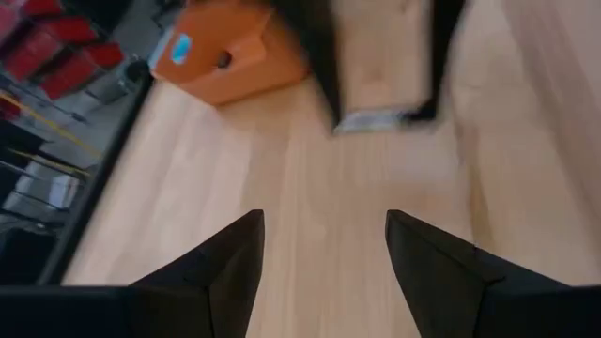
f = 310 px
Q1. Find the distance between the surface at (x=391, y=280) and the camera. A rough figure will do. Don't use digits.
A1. Eighteen centimetres.

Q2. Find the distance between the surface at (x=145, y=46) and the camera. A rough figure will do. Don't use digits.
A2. Three hundred fifty-six centimetres.

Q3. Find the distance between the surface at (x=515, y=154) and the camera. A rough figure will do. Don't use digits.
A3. Eighteen centimetres.

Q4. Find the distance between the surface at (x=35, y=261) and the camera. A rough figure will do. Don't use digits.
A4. One hundred ninety-three centimetres.

